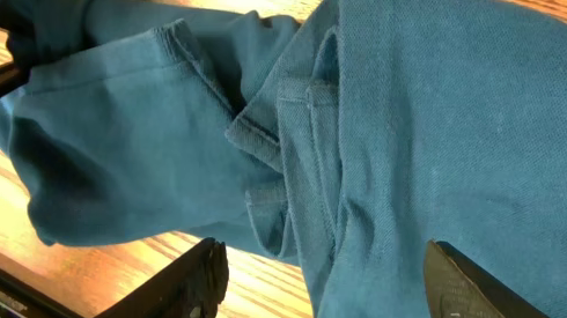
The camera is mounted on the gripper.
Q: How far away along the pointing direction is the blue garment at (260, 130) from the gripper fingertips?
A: Around 10.4 centimeters forward.
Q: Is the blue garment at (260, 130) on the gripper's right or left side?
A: From what I can see, left.
